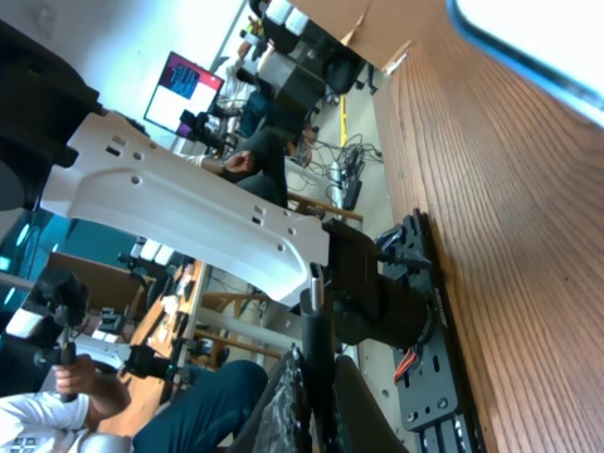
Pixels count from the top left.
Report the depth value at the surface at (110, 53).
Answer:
Roughly 4.03m.
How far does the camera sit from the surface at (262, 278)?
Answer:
Roughly 0.33m.
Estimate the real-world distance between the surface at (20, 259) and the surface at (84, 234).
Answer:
Roughly 1.12m.
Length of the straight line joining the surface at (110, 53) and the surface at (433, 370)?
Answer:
Roughly 4.52m.
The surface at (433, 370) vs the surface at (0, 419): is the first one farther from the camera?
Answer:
No.
